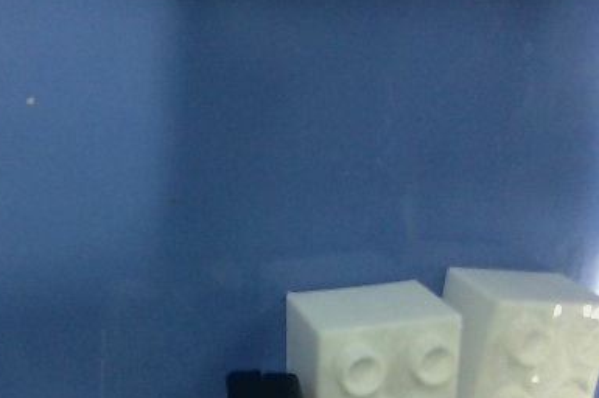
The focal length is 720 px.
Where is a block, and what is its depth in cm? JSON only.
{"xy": [372, 350], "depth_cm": 14.8}
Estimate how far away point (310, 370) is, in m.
0.15
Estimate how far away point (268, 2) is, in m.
0.15
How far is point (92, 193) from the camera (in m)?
0.15
